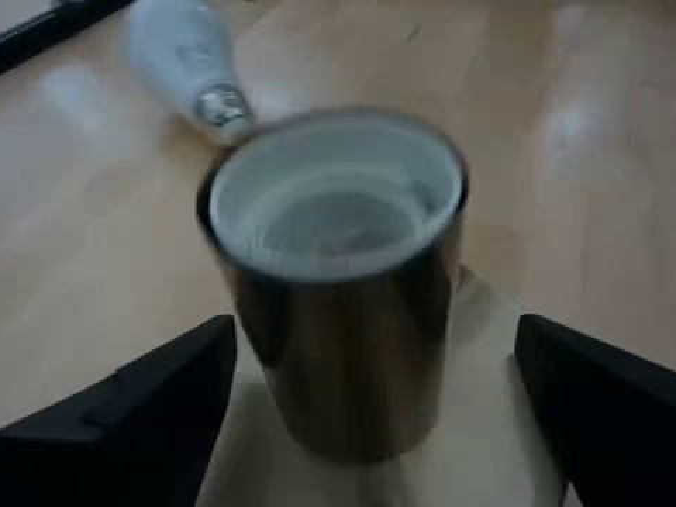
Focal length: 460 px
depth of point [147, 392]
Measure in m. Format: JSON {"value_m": 0.067}
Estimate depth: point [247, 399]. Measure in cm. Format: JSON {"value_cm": 12.9}
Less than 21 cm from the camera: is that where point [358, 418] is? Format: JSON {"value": true}
